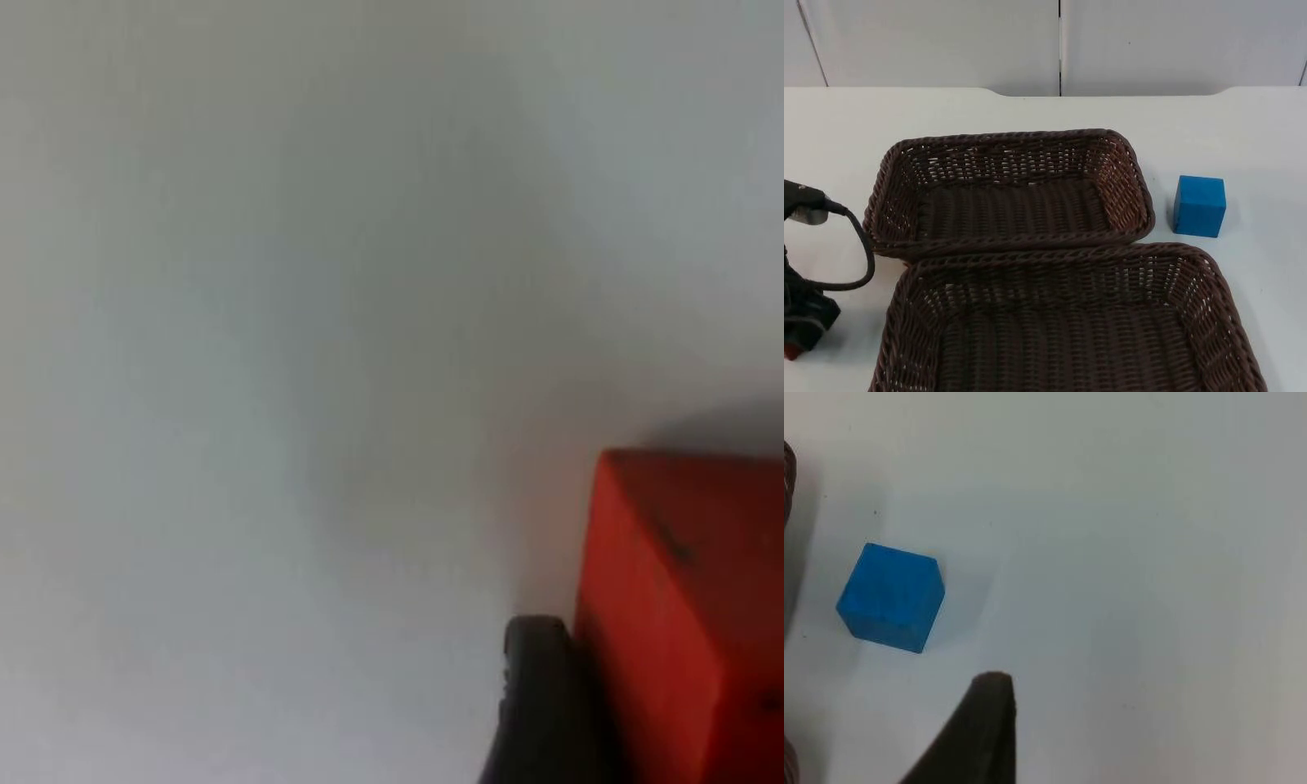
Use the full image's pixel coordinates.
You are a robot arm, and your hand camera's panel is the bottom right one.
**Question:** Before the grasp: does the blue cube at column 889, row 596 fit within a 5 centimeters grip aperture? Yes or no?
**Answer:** No.

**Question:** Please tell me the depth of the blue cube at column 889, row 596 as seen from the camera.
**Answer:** Maybe 43.5 centimeters.

